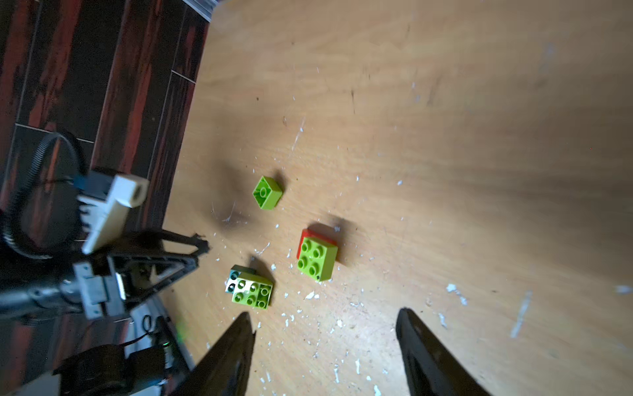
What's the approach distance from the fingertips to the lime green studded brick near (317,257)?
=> 10.0 cm ahead.
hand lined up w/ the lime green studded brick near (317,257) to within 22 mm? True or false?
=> False
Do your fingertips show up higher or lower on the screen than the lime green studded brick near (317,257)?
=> In the shot, the fingertips appear lower than the lime green studded brick near (317,257).
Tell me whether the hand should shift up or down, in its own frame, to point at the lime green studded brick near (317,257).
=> Move down.
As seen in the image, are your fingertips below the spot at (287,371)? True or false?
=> False.
